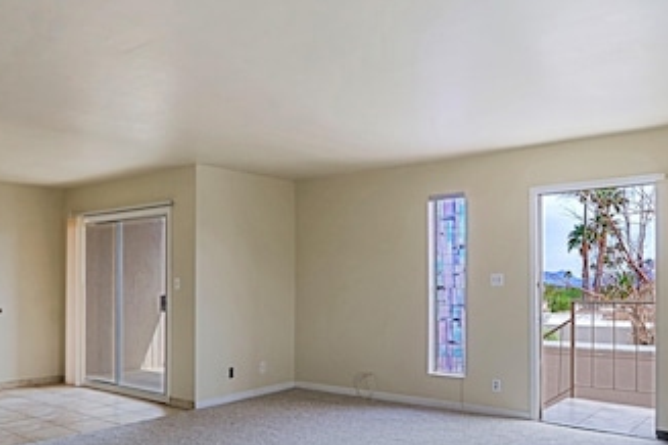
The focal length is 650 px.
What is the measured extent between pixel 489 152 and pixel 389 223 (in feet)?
4.00

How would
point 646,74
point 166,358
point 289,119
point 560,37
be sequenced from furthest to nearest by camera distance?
point 166,358 > point 289,119 > point 646,74 > point 560,37

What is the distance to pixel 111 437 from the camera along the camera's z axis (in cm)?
490

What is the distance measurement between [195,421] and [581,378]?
443cm

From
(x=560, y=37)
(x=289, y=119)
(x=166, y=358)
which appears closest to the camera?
(x=560, y=37)

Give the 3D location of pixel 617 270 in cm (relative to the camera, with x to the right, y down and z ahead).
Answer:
(413, 75, 1008)

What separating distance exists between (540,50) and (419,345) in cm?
361

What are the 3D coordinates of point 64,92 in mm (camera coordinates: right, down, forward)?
(-1691, -804, 3977)

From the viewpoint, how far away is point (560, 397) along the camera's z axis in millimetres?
7061

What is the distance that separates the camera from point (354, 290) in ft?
22.8

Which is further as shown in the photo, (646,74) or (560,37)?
(646,74)

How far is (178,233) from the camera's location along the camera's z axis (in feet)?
21.0

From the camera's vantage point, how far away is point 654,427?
543 centimetres

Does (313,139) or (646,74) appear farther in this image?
(313,139)

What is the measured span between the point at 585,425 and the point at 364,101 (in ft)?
11.4

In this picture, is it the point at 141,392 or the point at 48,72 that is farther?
the point at 141,392

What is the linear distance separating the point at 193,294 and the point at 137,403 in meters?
1.33

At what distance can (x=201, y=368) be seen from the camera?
6144 millimetres

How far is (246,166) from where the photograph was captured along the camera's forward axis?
656 centimetres

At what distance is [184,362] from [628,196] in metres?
6.82

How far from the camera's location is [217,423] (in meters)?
5.43

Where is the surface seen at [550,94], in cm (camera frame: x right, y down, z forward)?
(134, -79, 438)

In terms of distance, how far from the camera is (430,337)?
6.45 m
